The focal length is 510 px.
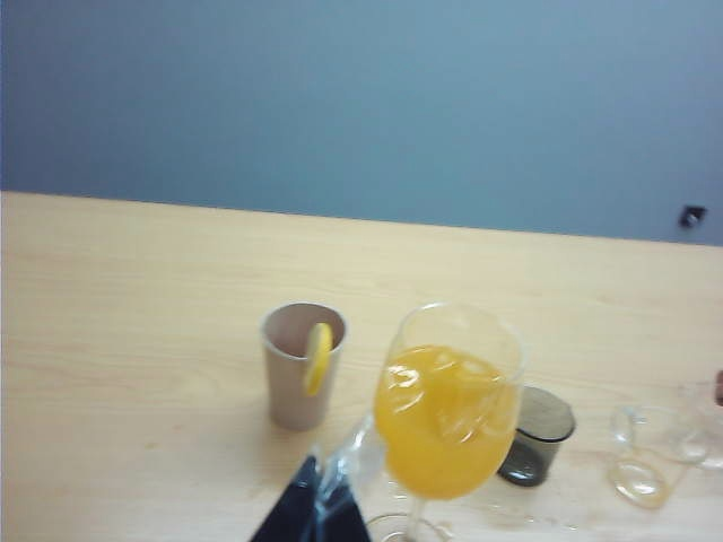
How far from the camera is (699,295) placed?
73.0cm

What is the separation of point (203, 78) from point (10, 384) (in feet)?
4.505

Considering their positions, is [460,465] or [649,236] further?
[649,236]

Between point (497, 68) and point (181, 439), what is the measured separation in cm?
155.7

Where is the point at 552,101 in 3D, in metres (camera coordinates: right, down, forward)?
(0.610, -0.576, 1.730)

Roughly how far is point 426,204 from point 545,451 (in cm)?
154.3

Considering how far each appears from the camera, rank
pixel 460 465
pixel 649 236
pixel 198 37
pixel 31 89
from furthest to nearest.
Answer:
pixel 649 236, pixel 31 89, pixel 198 37, pixel 460 465

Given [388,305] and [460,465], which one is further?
[388,305]

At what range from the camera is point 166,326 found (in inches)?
21.34

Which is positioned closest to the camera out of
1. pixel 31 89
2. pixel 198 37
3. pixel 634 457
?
pixel 634 457

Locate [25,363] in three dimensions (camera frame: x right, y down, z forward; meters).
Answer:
(-0.320, 0.084, 0.476)

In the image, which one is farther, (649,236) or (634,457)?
(649,236)

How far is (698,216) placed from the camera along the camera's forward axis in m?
2.050

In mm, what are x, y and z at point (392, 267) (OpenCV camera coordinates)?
(29, -7, 704)

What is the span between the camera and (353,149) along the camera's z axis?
1750 millimetres

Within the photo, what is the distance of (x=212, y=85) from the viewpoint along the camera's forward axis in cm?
162.3

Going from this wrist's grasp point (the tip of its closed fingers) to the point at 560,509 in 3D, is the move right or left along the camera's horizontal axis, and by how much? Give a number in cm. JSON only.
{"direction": "right", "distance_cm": 16.0}

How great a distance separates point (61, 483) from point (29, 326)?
20.6 cm

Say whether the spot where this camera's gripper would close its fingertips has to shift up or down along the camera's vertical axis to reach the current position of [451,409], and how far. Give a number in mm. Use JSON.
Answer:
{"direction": "down", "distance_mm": 28}

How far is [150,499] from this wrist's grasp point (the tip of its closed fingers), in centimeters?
34.6

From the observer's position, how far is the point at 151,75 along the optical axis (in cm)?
161.3

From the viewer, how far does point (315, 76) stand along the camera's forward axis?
1612 mm

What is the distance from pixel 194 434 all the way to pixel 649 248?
749mm

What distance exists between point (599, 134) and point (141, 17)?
154.0 cm

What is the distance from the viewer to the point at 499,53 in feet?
5.309

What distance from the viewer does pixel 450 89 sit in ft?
5.470

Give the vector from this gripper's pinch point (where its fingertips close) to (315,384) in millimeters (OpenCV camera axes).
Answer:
(-31, 43, 275)
